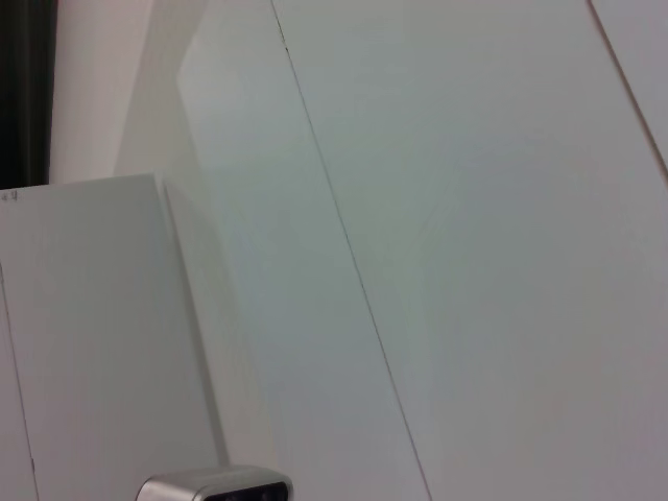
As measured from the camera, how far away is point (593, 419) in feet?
1.593

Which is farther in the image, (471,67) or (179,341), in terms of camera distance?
(179,341)

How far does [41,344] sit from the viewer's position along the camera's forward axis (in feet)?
4.089

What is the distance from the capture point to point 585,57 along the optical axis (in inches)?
17.21

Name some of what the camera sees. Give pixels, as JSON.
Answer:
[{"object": "silver housing", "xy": [214, 484]}]

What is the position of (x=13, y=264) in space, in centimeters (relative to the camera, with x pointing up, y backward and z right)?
(-2.3, -126.7, -65.1)

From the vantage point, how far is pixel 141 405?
127.8 centimetres

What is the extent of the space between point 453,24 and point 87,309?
1.018 meters

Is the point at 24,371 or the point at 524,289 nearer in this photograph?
the point at 524,289

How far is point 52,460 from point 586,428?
1.053 metres

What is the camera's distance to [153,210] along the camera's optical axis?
1.387 meters

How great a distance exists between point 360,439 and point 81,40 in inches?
58.77

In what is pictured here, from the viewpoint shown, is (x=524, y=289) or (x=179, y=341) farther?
(x=179, y=341)

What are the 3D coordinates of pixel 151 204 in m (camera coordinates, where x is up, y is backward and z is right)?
(0.107, -1.389, -0.414)

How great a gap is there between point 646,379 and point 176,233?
1090mm

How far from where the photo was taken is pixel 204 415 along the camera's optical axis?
131.4cm

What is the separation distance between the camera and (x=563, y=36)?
448mm

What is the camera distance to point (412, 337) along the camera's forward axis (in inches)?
26.35
